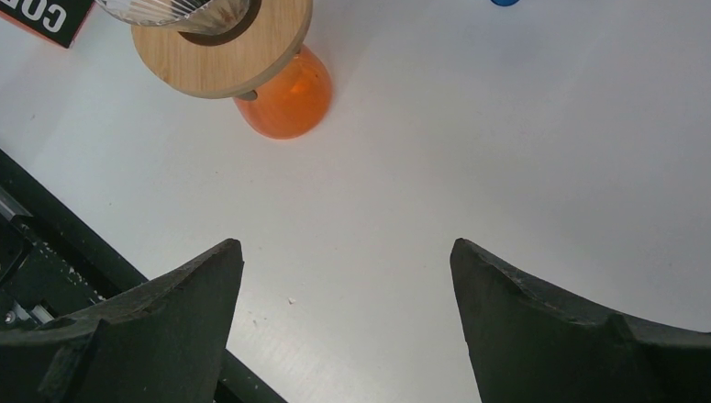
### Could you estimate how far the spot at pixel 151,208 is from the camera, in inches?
15.3 in.

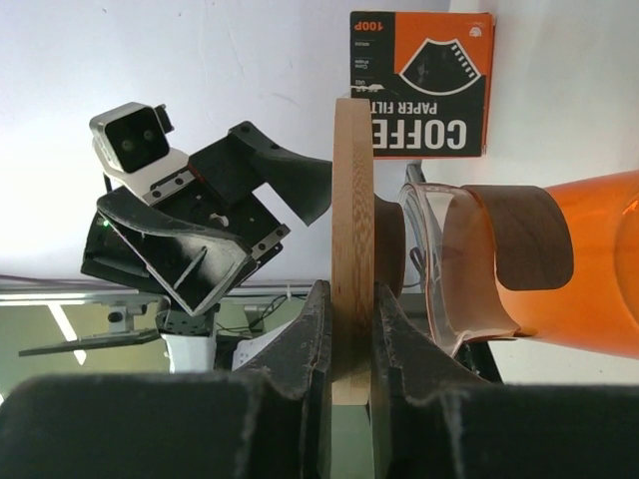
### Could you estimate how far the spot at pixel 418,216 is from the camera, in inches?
6.9 in.

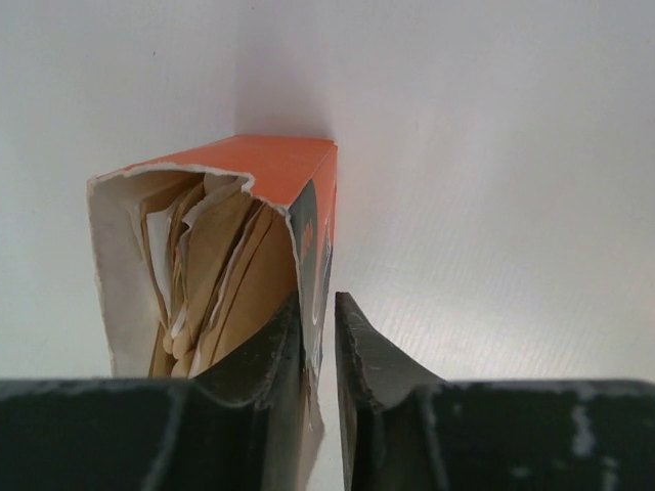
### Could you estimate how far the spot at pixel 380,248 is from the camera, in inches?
9.9 in.

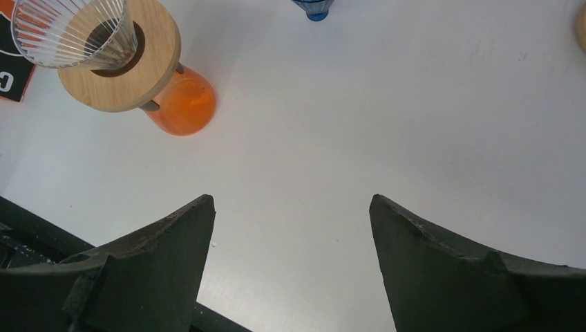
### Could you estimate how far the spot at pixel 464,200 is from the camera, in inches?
13.8 in.

